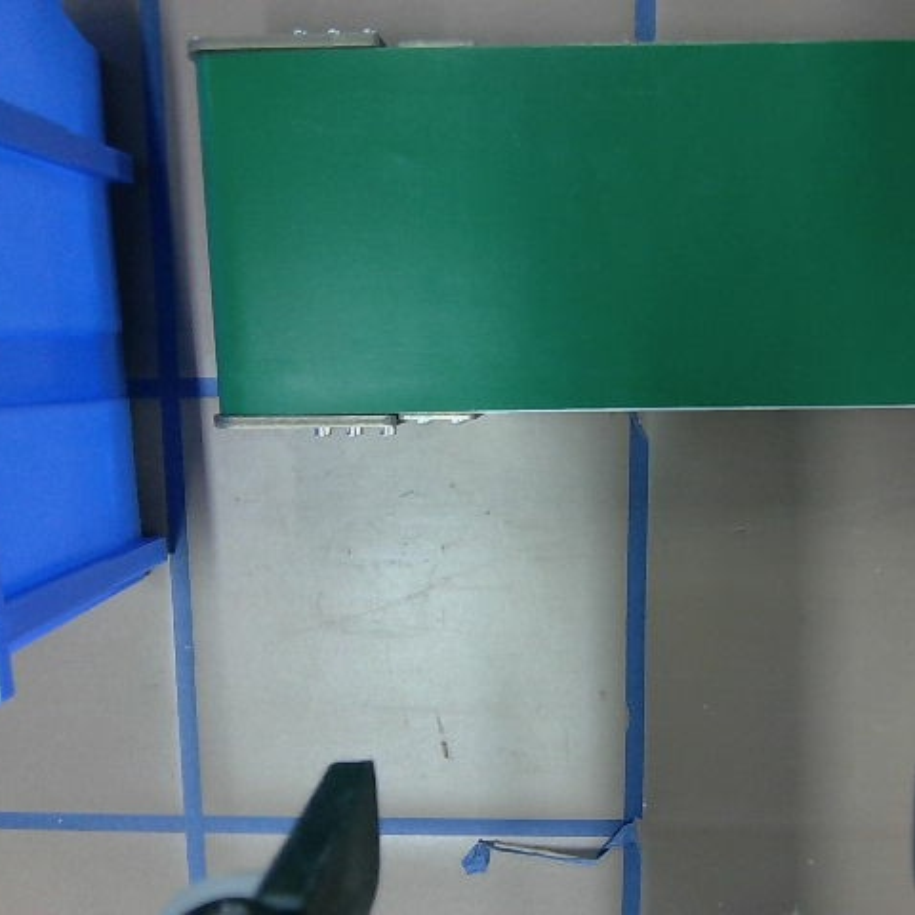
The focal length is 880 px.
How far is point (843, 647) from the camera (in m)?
0.47
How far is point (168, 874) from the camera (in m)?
0.49
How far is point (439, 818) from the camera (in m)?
0.48
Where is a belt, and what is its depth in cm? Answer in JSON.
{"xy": [696, 212], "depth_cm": 37.4}
